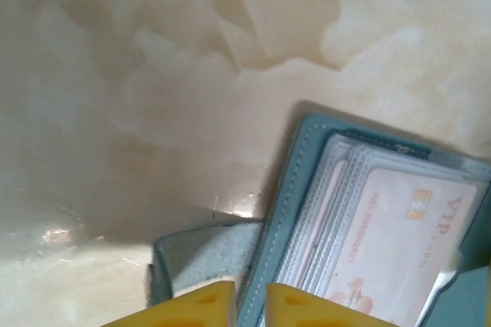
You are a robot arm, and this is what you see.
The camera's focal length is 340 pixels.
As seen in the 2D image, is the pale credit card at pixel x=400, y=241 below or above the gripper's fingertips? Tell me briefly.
In the 2D image, the pale credit card at pixel x=400, y=241 is above the gripper's fingertips.
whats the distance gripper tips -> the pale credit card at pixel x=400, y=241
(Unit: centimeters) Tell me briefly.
Straight-line range from the fingertips to the pale credit card at pixel x=400, y=241: 6.9cm.
